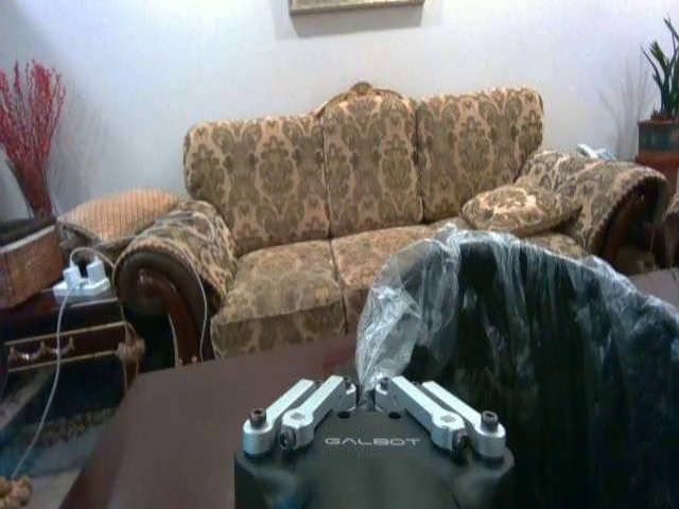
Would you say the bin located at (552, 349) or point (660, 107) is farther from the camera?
point (660, 107)
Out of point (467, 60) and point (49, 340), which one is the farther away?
point (467, 60)
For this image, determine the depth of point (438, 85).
2.17 m
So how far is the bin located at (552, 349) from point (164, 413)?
0.84 m
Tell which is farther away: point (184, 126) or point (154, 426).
point (184, 126)
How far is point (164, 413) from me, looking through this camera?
0.81 m
